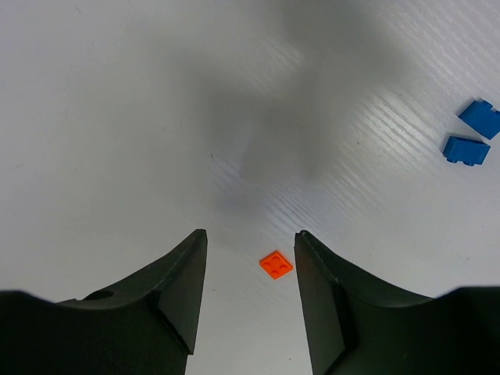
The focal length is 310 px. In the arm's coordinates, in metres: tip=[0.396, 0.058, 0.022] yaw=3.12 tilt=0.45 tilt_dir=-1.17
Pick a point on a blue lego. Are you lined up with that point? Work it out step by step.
Blue lego: at (480, 115)
Where the gripper would land: (263, 199)
Offset right in the picture: about 0.100 m
Offset up in the picture: about 0.055 m
Picture right, in the arm's axes = (cos(yaw), sin(yaw)) = (cos(3.12), sin(3.12)) = (-1.000, 0.022)
Picture up, in the arm's axes = (-sin(yaw), cos(yaw)) = (-0.022, -1.000)
Move = offset right * picture right + offset up * picture up = 0.100 * (-1.000, 0.022) + 0.055 * (-0.022, -1.000) = (-0.101, -0.053) m
New position = tip + move = (0.396, 0.058) + (-0.101, -0.053) = (0.295, 0.005) m
Length of the move = sqrt((-0.101)^2 + (-0.053)^2) = 0.114 m
Lined up (within 0.02 m)? 0.114 >= 0.02, so no
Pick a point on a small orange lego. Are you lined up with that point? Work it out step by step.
Small orange lego: at (275, 263)
Where the gripper would land: (263, 199)
Offset right in the picture: about 0.008 m
Offset up in the picture: about -0.047 m
Picture right, in the arm's axes = (cos(yaw), sin(yaw)) = (cos(3.12), sin(3.12)) = (-1.000, 0.022)
Picture up, in the arm's axes = (-sin(yaw), cos(yaw)) = (-0.022, -1.000)
Move = offset right * picture right + offset up * picture up = 0.008 * (-1.000, 0.022) + (-0.047) * (-0.022, -1.000) = (-0.007, 0.047) m
New position = tip + move = (0.396, 0.058) + (-0.007, 0.047) = (0.389, 0.105) m
Length of the move = sqrt((-0.007)^2 + 0.047^2) = 0.048 m
Lined up (within 0.02 m)? 0.048 >= 0.02, so no
